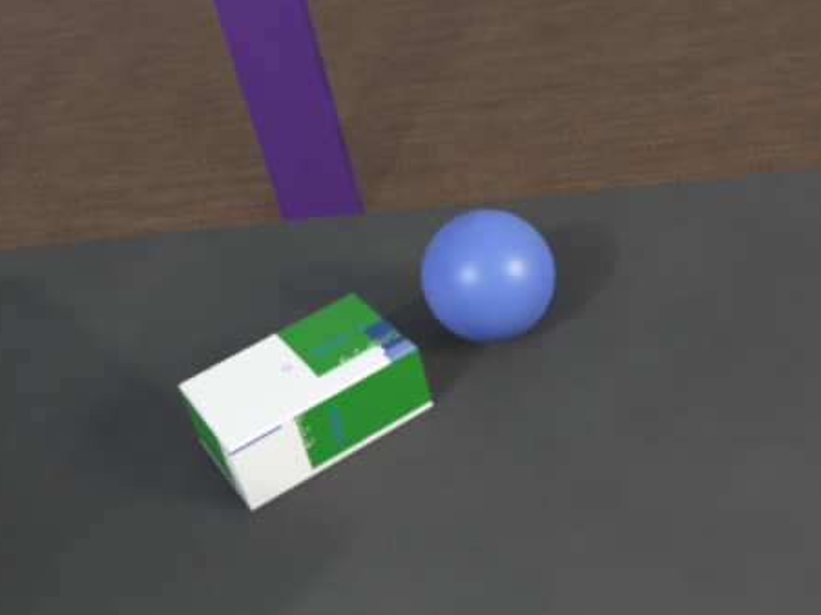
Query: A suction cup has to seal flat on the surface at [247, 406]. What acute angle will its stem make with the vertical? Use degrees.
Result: 0 degrees.
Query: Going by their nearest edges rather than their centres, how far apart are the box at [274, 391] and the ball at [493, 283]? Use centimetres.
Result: 1.7cm.
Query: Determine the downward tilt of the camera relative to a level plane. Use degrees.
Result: 35 degrees.
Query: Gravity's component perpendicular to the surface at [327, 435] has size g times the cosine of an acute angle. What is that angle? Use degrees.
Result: 90 degrees.
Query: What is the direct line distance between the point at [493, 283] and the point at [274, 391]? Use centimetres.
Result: 7.4cm.
